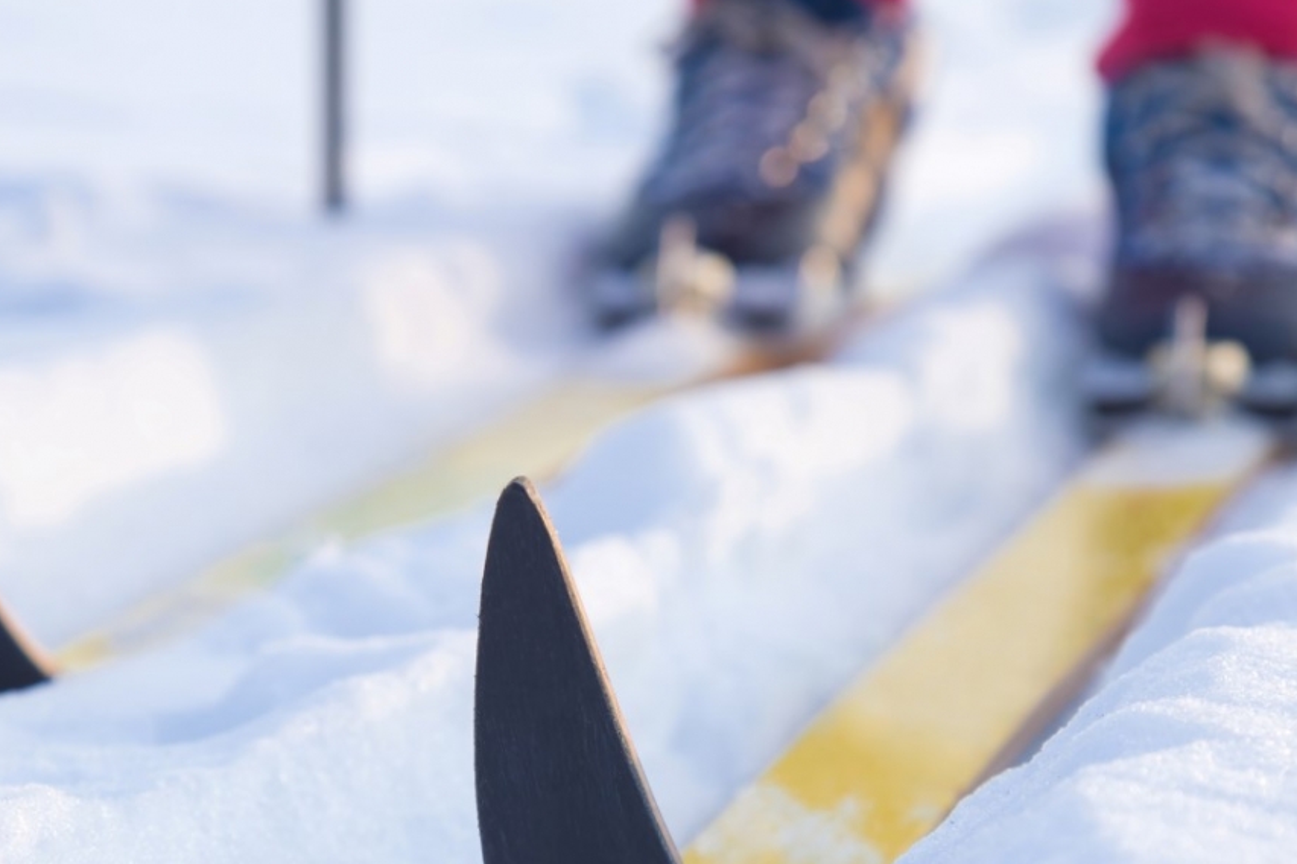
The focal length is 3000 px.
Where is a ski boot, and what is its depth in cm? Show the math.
Position in the image: (1238, 242)
Edges: (1233, 46), (1247, 411)
Size in the image = sqrt((1247 - 1233)**2 + (411 - 46)**2) = 365 px
True size ~ 14.7 cm
Depth = focal length * true size / size in the image = 3000 * 14.7 / 365 = 120.8 cm
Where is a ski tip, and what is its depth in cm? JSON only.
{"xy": [577, 793], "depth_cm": 69.9}
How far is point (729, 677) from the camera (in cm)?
92.1
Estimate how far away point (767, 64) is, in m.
1.358
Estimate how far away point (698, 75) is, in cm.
137.4
